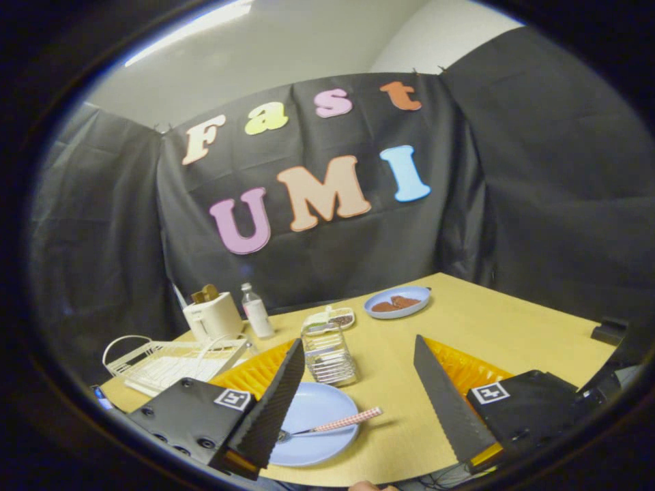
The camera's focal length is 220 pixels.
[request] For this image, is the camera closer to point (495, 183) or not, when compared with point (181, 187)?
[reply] yes
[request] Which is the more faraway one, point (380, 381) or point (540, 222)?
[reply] point (540, 222)
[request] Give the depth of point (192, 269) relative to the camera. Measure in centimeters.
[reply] ~101.4 centimeters
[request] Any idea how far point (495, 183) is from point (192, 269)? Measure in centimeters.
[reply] ~155.1 centimeters
